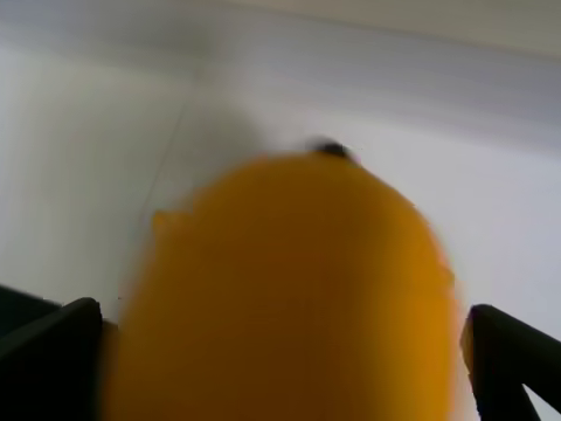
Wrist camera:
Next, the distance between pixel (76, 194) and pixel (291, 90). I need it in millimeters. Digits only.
132
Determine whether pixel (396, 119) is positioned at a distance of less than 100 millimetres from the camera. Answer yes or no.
no
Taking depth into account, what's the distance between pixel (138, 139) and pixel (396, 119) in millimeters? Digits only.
143
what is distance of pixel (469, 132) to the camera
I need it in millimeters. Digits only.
204
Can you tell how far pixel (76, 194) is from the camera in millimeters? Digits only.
198
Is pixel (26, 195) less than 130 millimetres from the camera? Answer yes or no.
no
